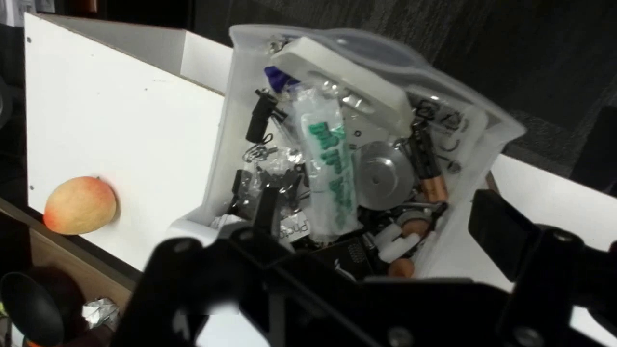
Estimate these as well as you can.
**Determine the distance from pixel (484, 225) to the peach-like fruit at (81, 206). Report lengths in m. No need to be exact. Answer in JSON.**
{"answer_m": 0.45}

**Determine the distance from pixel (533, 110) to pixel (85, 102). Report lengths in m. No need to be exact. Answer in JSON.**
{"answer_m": 1.04}

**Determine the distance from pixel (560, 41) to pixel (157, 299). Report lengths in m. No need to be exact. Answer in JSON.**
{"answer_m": 1.12}

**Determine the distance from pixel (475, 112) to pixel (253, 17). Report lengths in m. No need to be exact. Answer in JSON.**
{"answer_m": 1.11}

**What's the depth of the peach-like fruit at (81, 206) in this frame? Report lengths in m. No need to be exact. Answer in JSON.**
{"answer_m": 0.43}

